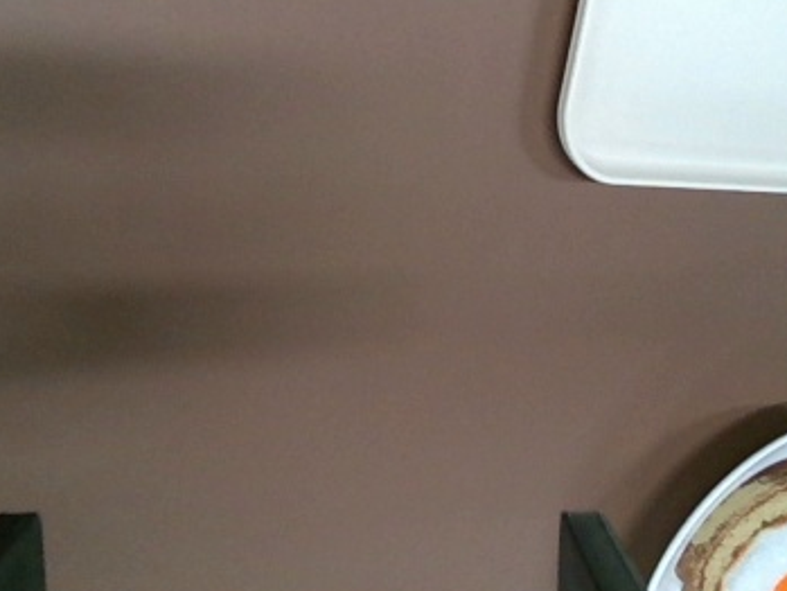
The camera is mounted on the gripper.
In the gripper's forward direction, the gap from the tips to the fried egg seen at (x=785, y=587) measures 0.31 metres.
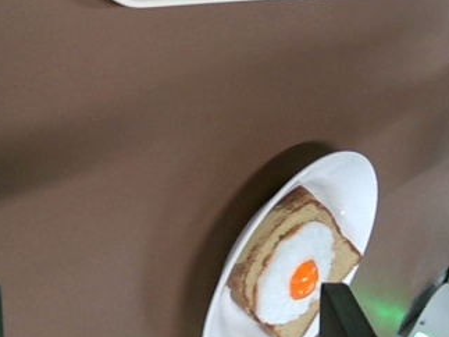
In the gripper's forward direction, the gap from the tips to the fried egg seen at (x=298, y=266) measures 0.26 metres.
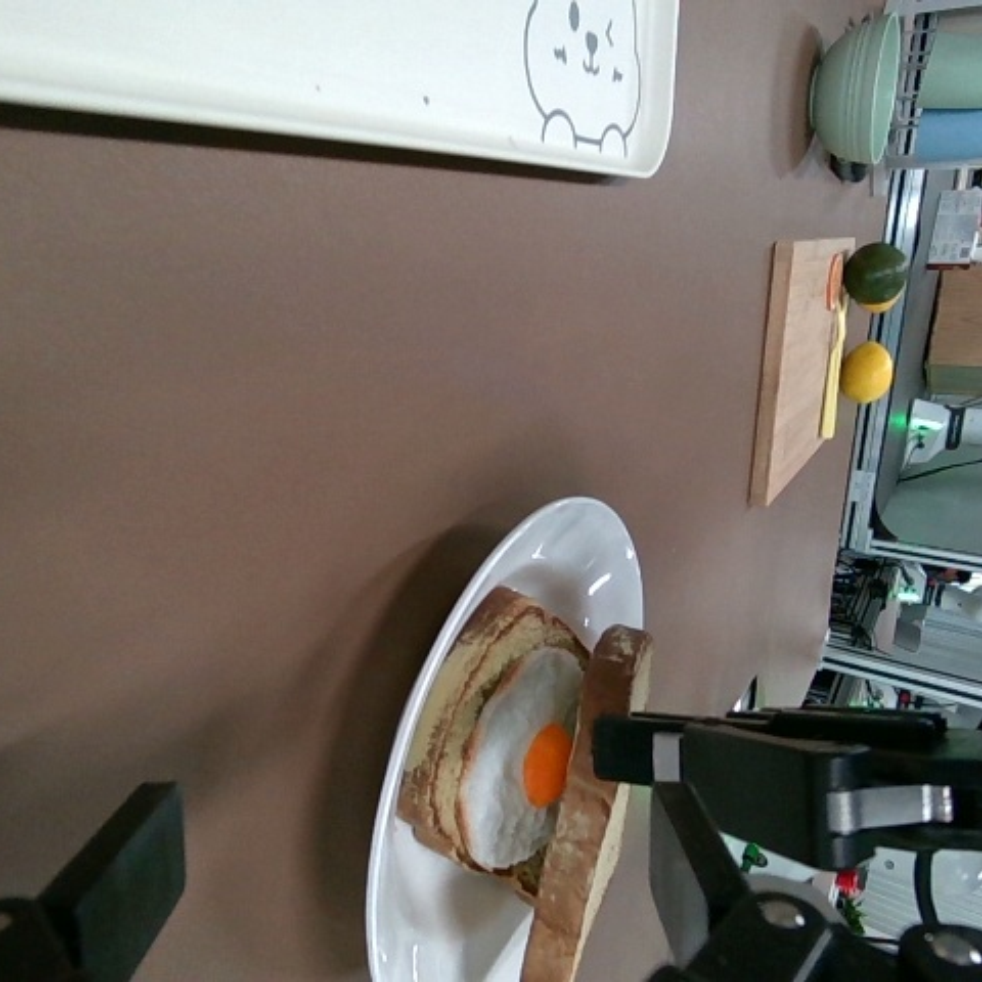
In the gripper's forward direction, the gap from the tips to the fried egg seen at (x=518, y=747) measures 0.14 metres.
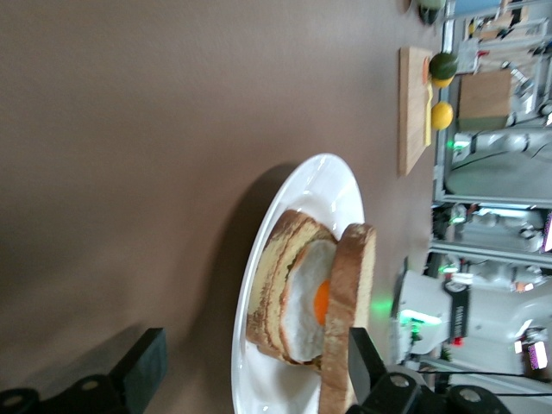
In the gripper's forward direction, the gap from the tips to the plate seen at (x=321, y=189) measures 0.11 metres.
